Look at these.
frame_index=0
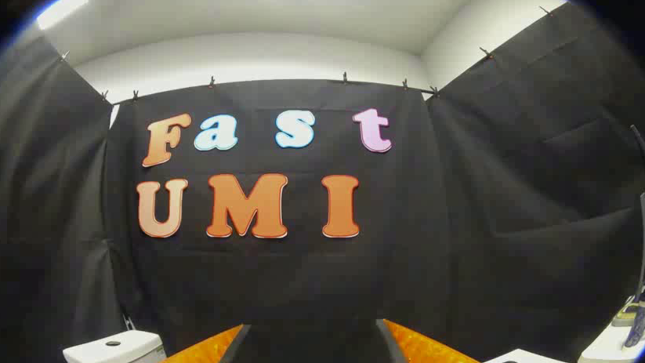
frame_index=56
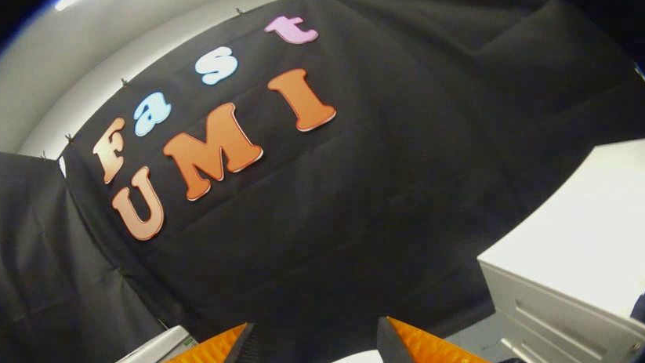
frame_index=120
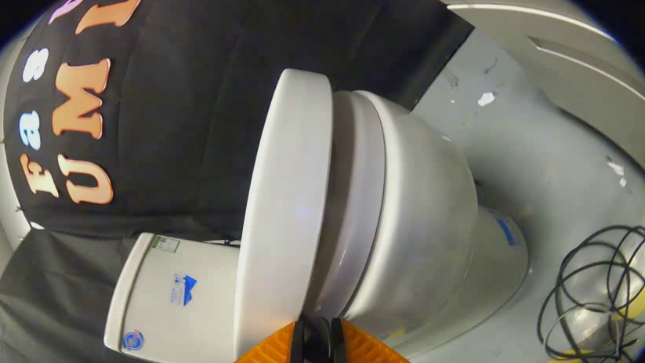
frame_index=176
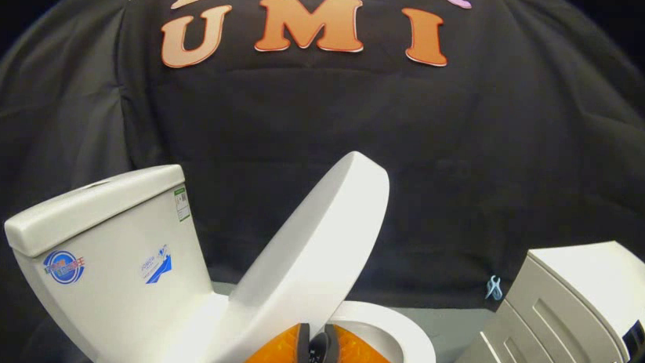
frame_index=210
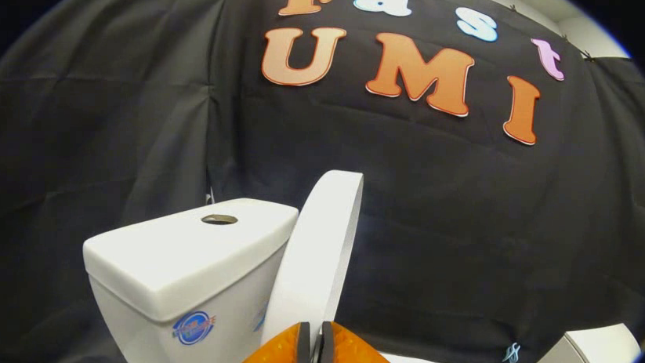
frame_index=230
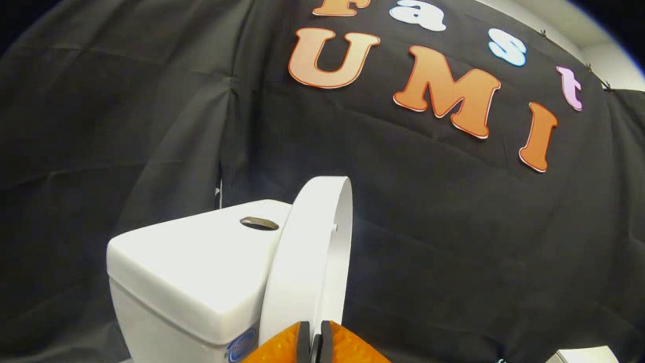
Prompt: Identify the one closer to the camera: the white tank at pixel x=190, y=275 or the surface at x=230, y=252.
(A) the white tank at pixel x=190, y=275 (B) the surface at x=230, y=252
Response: (A)

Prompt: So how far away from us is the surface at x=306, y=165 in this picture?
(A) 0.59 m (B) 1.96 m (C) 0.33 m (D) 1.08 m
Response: (D)

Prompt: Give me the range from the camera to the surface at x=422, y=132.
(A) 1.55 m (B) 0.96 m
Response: (B)

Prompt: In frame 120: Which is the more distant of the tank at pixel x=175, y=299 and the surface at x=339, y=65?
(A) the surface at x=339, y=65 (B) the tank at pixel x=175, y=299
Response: (A)

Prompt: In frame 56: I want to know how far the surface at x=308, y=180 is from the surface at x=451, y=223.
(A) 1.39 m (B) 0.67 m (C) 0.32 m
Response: (B)

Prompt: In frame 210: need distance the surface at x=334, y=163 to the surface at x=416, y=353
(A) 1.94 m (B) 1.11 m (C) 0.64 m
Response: (B)

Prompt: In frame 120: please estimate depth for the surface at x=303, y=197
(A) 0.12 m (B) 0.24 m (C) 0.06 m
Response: (A)

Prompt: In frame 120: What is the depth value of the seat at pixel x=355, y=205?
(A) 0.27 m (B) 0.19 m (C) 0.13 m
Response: (C)

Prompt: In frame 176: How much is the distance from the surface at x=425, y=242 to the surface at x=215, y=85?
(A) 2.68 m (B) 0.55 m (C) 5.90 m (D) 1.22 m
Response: (D)

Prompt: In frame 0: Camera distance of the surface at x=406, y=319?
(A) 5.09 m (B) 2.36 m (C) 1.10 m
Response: (C)

